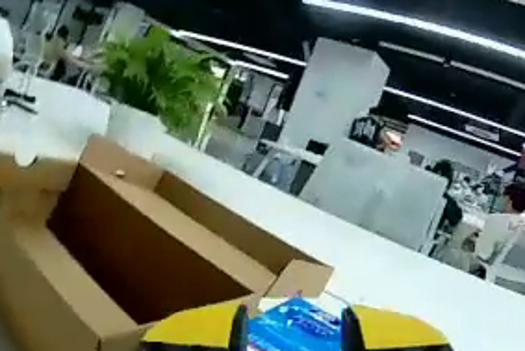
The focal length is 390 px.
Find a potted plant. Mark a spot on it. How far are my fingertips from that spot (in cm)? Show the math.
Where the fingertips would meet: pixel (315, 293), depth: about 12.8 cm
Potted plant: pixel (162, 84), depth: about 88.5 cm
Forward = object depth - fingertip depth = 88.5 - 12.8 = 75.7 cm
Right of the fingertips: about -29.5 cm
Down from the fingertips: about -17.1 cm
Straight-line distance = sqrt(forward^2 + right^2 + down^2) = sqrt(75.7^2 + (-29.5)^2 + (-17.1)^2) = 83.0 cm
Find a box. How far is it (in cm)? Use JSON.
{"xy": [95, 246], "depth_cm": 38.1}
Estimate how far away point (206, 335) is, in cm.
8.7
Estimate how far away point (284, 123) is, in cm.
560.0
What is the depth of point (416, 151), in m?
5.090
